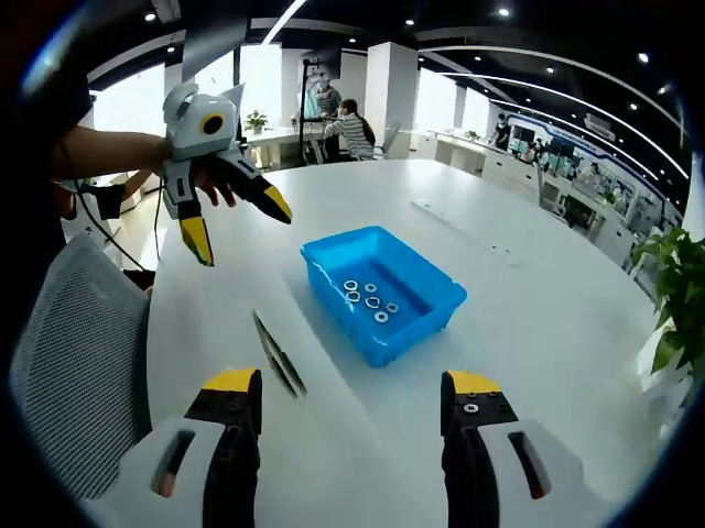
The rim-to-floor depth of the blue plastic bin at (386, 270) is 52 millimetres.
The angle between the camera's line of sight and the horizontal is 37 deg.
